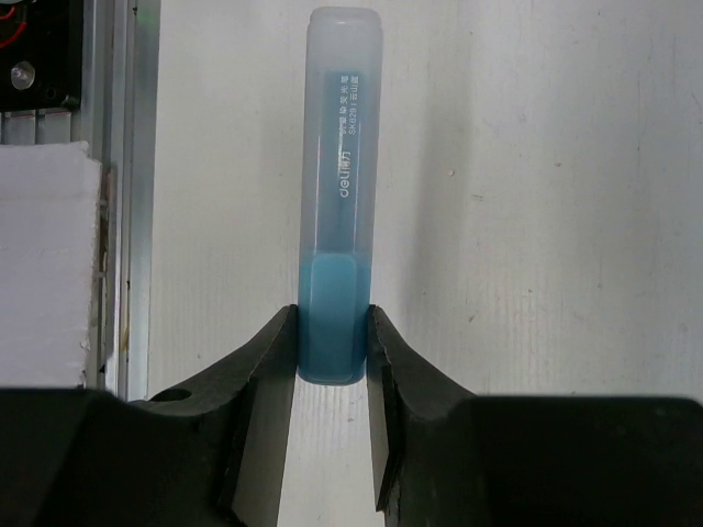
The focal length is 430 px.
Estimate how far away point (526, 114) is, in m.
0.232
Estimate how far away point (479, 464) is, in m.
0.034
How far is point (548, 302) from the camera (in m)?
0.227
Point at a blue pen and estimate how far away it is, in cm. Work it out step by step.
Location: (345, 35)
Endpoints: (302, 194), (373, 197)
Apparent span = √((373 - 302)² + (197 - 194)²) = 71 px
Real span ≈ 2.3 cm
Depth = focal length × real span / apparent span = 430 × 2.3 / 71 = 13.9 cm
